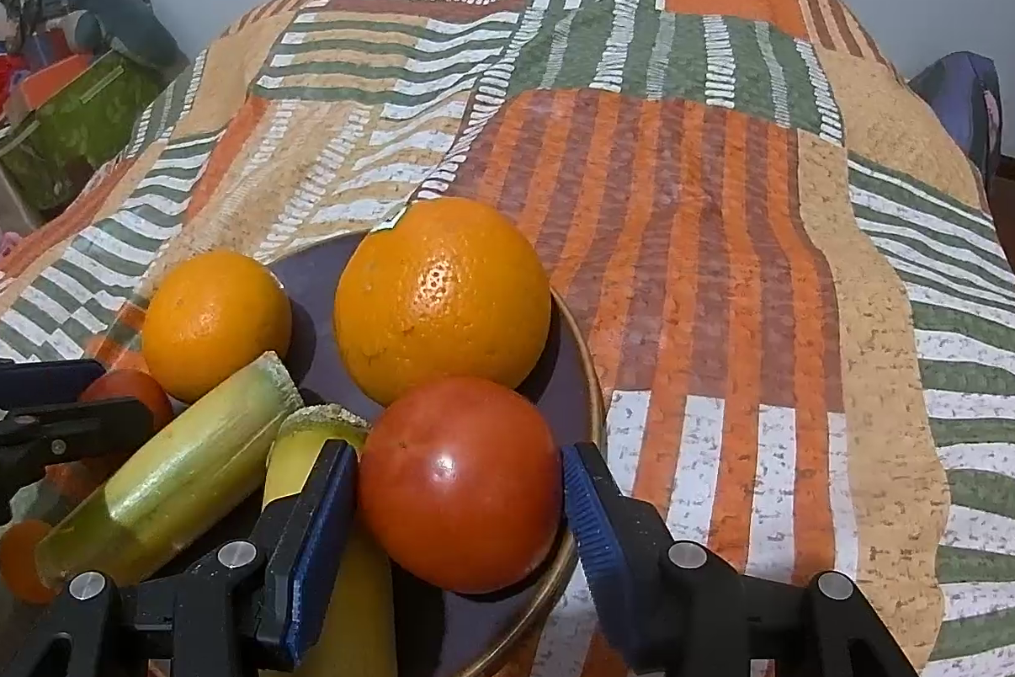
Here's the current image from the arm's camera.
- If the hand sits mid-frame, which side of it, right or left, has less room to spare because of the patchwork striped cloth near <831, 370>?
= right
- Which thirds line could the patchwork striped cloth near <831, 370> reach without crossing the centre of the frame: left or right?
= right
